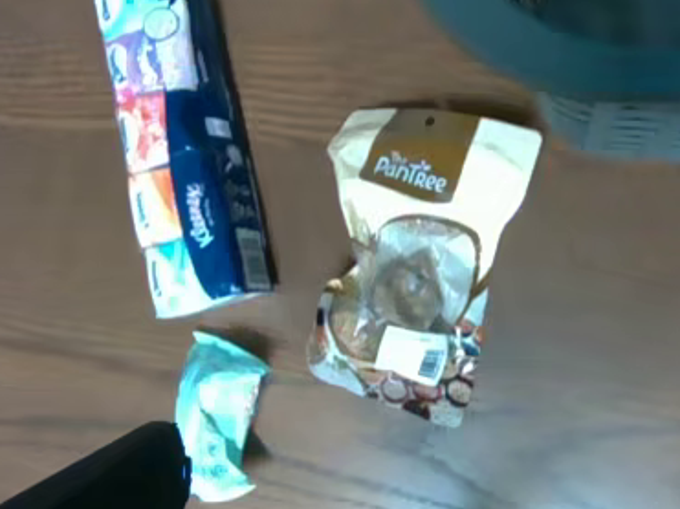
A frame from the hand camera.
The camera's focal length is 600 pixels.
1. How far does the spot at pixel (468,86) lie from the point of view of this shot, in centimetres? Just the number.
44.5
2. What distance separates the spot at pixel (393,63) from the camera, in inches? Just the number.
18.3
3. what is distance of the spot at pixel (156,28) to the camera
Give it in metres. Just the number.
0.463
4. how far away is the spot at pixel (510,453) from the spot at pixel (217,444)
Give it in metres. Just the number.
0.213
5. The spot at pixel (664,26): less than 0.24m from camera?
No.
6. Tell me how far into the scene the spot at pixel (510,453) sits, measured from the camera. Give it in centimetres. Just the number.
41.9
